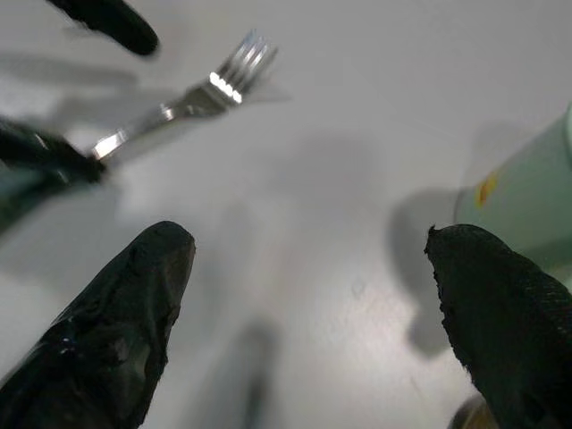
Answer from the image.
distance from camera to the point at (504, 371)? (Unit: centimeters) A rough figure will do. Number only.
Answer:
7
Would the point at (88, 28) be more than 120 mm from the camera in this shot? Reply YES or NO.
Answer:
YES
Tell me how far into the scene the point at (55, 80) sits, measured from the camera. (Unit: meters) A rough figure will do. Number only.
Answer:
0.20
